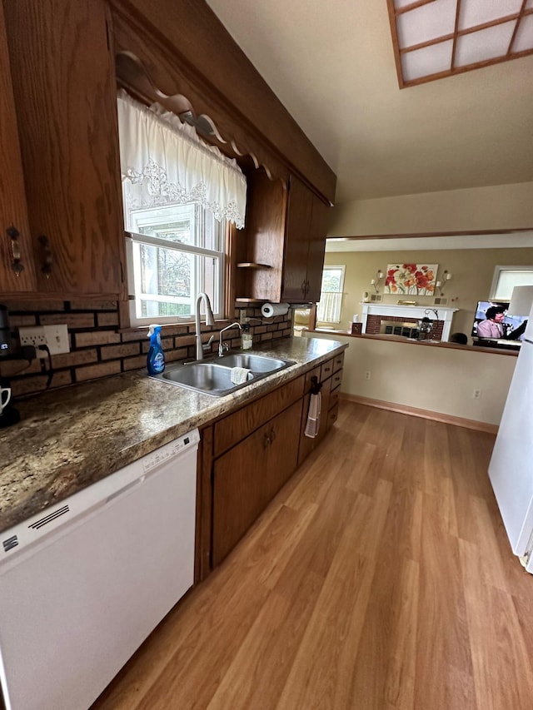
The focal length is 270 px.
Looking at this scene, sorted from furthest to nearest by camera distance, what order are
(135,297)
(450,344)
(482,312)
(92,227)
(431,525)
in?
1. (482,312)
2. (450,344)
3. (431,525)
4. (135,297)
5. (92,227)

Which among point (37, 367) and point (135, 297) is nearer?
point (37, 367)

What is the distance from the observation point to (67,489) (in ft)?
2.14

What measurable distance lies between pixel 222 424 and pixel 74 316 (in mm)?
779

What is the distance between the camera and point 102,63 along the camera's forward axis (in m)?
0.84

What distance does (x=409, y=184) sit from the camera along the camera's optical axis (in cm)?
252

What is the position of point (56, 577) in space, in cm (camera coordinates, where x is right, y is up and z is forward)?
(-51, -54, 67)

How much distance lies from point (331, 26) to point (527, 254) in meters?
6.83

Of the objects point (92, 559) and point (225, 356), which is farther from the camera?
point (225, 356)

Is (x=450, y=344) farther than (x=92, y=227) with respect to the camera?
Yes

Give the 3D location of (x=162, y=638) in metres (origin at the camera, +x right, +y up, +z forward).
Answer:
(-0.42, -1.15, 1.11)

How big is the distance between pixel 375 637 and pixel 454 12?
2.50 m

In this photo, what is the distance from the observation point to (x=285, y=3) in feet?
3.45

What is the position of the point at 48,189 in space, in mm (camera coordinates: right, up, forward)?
(-621, 473, 781)

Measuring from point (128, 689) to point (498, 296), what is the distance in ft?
25.5

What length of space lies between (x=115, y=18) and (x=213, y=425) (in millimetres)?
1395

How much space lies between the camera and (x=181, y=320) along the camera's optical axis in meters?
1.79

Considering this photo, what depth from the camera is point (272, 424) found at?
1564 mm

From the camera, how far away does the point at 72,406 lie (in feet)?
3.27

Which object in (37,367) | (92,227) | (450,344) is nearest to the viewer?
(92,227)

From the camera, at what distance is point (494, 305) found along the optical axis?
580 centimetres

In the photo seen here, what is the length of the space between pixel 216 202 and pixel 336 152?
114cm

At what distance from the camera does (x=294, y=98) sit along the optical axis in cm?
156
